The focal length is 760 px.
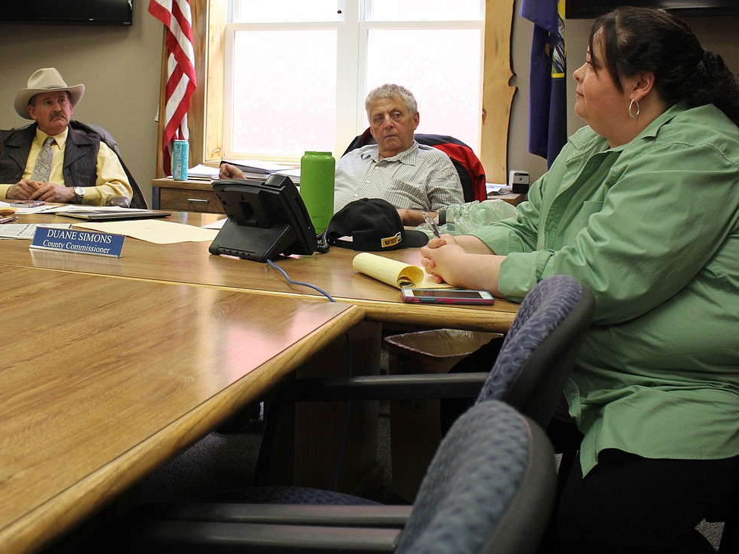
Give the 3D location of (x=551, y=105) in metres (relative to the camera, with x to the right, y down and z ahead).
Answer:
(0.82, -0.77, 3.37)

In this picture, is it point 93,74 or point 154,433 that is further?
point 93,74

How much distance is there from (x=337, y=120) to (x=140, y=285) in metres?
3.11

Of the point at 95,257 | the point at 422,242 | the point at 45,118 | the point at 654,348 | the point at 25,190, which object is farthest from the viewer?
the point at 45,118

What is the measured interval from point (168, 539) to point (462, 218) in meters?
1.54

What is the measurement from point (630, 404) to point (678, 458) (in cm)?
10

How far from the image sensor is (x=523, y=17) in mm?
3559

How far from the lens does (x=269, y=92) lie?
4493mm

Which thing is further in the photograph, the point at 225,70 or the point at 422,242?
the point at 225,70

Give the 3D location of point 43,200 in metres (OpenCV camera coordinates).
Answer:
(-1.31, -0.31, 3.08)

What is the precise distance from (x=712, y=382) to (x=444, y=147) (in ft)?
7.42

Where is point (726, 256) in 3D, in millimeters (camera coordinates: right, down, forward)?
(557, -33, 1164)

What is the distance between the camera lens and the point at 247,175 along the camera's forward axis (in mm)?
3835

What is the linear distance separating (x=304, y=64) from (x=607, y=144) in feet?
10.4

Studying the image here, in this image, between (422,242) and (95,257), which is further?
(422,242)

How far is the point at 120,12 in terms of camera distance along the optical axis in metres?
4.46

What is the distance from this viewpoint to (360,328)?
75.6 inches

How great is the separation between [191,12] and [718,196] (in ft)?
12.5

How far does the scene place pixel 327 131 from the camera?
440 cm

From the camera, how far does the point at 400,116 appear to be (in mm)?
3111

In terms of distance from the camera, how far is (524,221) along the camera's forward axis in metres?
1.77

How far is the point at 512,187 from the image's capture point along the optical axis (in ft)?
12.5

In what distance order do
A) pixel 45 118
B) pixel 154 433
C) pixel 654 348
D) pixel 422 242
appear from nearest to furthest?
1. pixel 154 433
2. pixel 654 348
3. pixel 422 242
4. pixel 45 118
